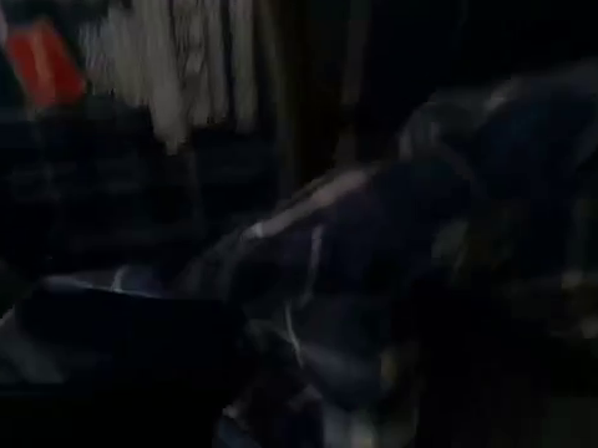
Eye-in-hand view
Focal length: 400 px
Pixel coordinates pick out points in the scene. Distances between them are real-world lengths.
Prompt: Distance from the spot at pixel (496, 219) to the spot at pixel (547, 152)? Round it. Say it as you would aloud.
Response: one inch

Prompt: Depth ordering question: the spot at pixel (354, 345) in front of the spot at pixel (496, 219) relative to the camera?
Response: yes

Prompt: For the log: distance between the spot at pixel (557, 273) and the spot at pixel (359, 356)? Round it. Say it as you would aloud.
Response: three inches

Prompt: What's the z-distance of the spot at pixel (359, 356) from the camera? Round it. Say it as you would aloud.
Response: four inches

